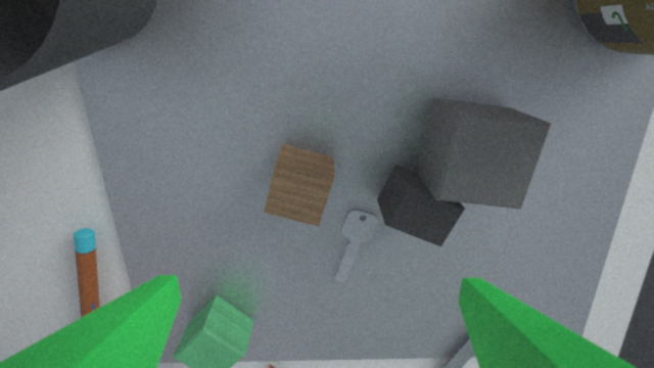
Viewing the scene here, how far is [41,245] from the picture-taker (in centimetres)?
22.5

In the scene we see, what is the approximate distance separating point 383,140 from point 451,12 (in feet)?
0.23

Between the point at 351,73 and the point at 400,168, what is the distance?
0.06 m

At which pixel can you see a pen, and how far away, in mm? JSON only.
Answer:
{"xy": [86, 270], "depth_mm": 220}

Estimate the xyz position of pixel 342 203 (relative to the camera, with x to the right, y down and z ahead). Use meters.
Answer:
(0.009, 0.012, 0.214)

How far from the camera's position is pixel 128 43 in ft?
0.59

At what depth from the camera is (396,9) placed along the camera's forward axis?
176mm

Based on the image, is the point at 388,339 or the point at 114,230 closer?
the point at 114,230

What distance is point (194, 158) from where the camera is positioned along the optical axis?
0.20m

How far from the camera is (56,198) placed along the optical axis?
213 mm

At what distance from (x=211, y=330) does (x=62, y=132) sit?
0.14m

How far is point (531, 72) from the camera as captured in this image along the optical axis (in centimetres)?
18.8

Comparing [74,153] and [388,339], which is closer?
[74,153]

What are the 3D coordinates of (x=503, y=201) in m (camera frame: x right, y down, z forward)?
(0.081, 0.008, 0.169)

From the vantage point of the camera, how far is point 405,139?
20.0 centimetres

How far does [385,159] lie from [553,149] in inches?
3.62

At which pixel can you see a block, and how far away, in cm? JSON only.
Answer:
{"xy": [300, 185], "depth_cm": 17.9}

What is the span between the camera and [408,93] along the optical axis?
19.1cm

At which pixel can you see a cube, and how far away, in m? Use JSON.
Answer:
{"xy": [480, 152], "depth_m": 0.161}

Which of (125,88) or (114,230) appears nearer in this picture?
(125,88)
